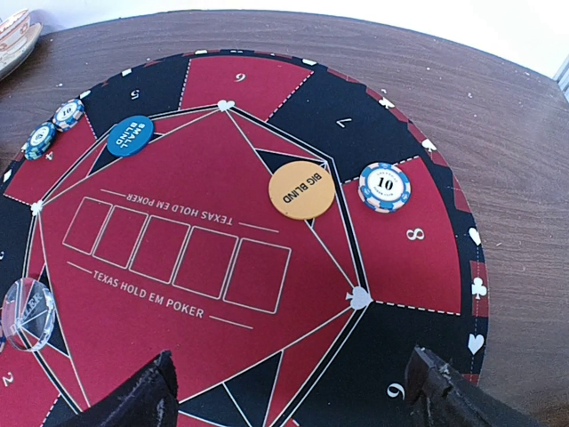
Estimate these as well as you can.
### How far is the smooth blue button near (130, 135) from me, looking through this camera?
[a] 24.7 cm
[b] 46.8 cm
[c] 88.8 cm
a

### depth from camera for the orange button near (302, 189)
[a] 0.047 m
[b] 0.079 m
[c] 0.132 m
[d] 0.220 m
d

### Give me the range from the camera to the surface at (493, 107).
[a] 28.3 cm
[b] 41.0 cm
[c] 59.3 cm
a

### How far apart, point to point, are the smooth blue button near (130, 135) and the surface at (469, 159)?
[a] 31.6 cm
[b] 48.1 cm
a

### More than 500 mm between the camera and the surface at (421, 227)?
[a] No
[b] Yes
a

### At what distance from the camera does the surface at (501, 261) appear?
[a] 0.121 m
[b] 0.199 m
b

